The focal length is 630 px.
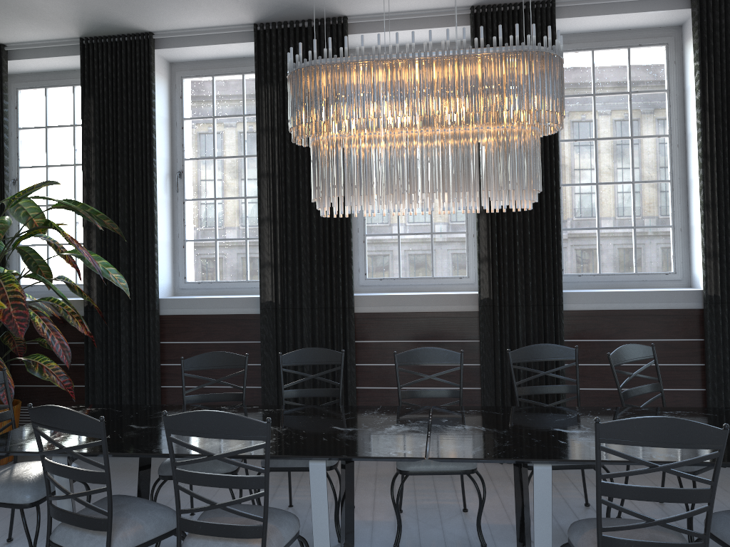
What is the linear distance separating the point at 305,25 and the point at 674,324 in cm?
346

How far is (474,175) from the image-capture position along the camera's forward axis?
2.74 m

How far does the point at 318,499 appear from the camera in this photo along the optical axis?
101 inches

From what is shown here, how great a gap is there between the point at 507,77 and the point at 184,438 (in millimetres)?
2110

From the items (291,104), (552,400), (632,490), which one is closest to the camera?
(632,490)

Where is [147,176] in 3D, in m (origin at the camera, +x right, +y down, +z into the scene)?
(-1.71, -0.57, 4.97)

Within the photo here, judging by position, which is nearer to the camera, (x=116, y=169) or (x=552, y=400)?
(x=552, y=400)

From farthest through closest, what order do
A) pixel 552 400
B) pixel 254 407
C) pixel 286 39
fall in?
pixel 286 39, pixel 552 400, pixel 254 407

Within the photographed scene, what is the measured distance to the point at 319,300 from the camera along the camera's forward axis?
476 centimetres

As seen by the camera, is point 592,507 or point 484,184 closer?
point 484,184

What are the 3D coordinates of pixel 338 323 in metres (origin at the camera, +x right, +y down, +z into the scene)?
(-0.19, 0.57, 4.73)

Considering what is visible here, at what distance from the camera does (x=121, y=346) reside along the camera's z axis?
4916mm

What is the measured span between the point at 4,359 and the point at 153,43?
2.82m

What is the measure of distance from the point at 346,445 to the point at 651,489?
46.2 inches

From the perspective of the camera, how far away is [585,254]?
4.88 meters

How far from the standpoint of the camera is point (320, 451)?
2.57 metres

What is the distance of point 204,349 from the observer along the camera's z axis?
16.2 feet

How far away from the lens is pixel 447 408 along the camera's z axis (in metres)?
3.27

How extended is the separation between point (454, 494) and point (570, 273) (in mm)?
1948

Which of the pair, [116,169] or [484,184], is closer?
[484,184]

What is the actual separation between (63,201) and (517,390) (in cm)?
315

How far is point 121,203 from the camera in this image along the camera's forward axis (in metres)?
4.96

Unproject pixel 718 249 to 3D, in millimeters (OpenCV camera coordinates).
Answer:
(2423, 10, 4333)
